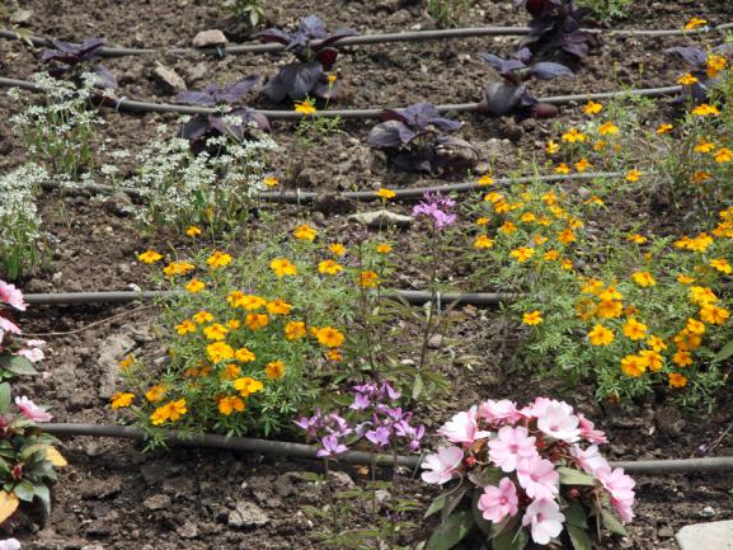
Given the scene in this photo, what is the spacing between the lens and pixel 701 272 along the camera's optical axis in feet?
11.5

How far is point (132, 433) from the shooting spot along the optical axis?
3.32 m

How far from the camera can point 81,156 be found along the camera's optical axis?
4617 millimetres

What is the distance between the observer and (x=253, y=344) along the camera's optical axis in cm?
324

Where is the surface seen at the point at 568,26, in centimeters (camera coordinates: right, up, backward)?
(94, 115, -511)

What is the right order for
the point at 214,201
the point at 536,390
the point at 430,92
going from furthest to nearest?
the point at 430,92
the point at 214,201
the point at 536,390

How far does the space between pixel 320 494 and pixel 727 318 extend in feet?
4.43

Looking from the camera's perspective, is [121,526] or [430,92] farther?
[430,92]

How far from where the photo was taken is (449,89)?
5.04m

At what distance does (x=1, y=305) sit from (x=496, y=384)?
5.47 ft

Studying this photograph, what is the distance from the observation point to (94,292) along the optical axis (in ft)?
13.0

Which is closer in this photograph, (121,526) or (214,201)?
(121,526)

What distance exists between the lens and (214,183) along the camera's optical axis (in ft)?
14.6

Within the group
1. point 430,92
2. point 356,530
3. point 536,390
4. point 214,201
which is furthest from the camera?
point 430,92

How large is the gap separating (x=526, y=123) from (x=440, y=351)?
1.53 metres

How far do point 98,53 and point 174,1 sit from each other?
2.19 feet

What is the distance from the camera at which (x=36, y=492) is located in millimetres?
3147

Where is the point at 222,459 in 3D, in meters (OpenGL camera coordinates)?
(-0.43, -0.55, -3.30)

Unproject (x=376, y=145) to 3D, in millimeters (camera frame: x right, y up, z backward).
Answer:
(42, 534, -4539)

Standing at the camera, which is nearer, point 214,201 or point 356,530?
point 356,530

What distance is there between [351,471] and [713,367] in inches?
44.7

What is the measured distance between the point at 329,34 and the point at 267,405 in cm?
264

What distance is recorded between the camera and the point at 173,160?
14.0 ft
